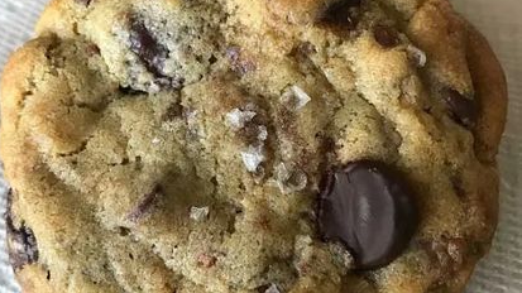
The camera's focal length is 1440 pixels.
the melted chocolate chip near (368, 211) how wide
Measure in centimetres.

Around 1.7 centimetres

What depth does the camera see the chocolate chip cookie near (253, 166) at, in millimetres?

Around 249 millimetres

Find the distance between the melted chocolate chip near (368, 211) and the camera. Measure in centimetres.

Around 24.3 centimetres

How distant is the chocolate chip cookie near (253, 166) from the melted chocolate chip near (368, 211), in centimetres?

Around 2.2 centimetres

